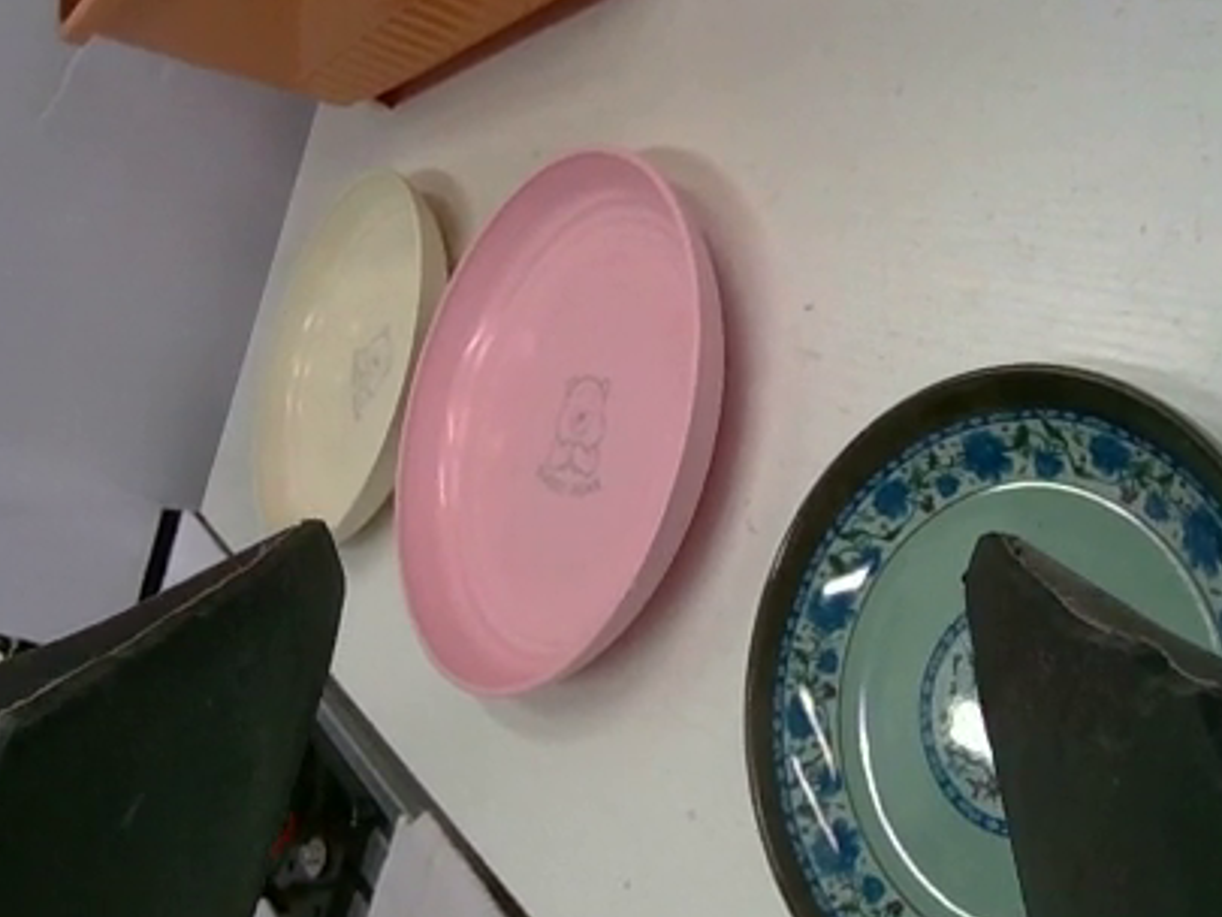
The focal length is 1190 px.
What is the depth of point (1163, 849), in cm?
8.9
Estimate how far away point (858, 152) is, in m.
0.355
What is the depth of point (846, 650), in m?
0.309
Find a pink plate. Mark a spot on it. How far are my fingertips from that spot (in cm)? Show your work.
Where the fingertips would meet: at (650, 557), depth ≈ 14.9 cm
Pink plate: at (562, 414), depth ≈ 45.1 cm
Ahead = object depth − fingertip depth = 45.1 − 14.9 = 30.2 cm
Right of the fingertips ≈ -4.6 cm
Down from the fingertips ≈ -2.1 cm
Straight-line distance = √(ahead² + right² + down²) = √(30.2² + (-4.6)² + (-2.1)²) = 30.6 cm
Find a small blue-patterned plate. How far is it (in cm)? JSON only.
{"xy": [870, 767], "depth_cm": 29.5}
